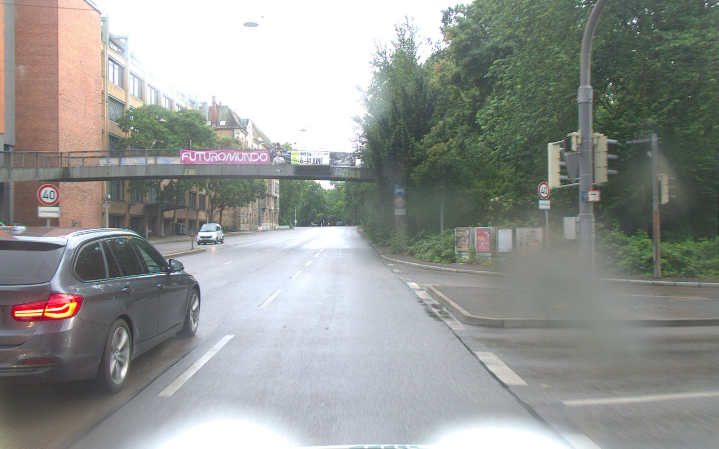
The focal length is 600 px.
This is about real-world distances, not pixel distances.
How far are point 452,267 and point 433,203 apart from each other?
11244 mm

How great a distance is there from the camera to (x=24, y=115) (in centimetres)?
4469

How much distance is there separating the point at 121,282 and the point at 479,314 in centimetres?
601

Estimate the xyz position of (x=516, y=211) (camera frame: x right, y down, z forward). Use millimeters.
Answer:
(6943, -420, 27737)

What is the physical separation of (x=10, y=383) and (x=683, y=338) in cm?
866

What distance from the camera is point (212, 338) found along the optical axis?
8.16 m

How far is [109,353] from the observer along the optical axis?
5188mm

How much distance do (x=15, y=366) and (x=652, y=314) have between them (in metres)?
9.74

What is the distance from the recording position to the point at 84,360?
4.76 metres

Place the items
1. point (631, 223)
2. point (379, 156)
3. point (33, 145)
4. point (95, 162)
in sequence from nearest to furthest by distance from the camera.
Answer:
point (631, 223)
point (379, 156)
point (33, 145)
point (95, 162)

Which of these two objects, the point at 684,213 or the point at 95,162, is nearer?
the point at 684,213

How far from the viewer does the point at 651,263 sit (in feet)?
66.1

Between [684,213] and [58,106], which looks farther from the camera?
[58,106]

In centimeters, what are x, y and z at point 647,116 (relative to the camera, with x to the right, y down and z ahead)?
(1069, -377, 2290)

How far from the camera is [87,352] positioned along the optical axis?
4.82 metres

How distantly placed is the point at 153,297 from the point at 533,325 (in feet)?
19.3

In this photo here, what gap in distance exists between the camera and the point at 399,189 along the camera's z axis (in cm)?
3161

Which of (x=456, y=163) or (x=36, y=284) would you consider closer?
(x=36, y=284)

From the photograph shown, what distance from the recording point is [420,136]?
107 feet

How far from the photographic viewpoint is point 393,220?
3863cm

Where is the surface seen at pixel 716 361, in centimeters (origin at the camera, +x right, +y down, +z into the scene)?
(431, 165, 742)

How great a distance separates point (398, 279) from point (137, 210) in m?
62.3

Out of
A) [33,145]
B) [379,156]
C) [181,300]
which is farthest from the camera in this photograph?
[33,145]
